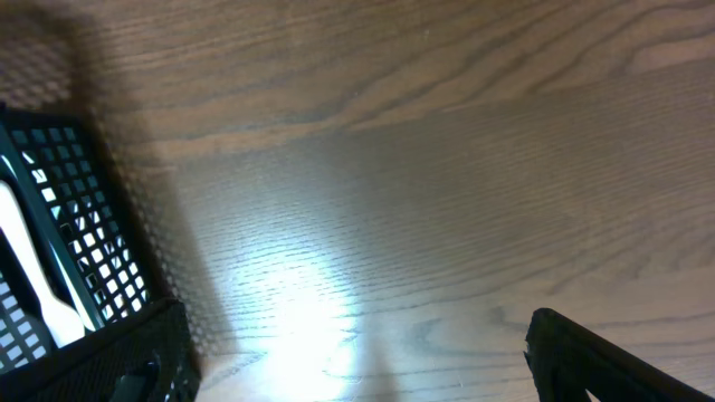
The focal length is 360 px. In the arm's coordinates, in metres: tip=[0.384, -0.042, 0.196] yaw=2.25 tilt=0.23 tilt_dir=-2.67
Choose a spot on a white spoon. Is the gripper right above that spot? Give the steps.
White spoon: pixel (60, 317)
Spot straight below the gripper: (343, 190)
Gap right in the picture ≈ -0.241 m
Gap up in the picture ≈ -0.110 m
Picture right, in the arm's axes = (cos(yaw), sin(yaw)) = (cos(2.25), sin(2.25)) = (-0.628, 0.778)
Picture up, in the arm's axes = (-sin(yaw), cos(yaw)) = (-0.778, -0.628)
Move = gap right · picture right + gap up · picture up = -0.241 · (-0.628, 0.778) + (-0.110) · (-0.778, -0.628) = (0.237, -0.118) m
New position = tip + move = (0.384, -0.042) + (0.237, -0.118) = (0.621, -0.160) m
Distance to move = √(0.237² + (-0.118)²) = 0.265 m
Lined up (within 0.02 m)? 0.265 ≥ 0.02, so no
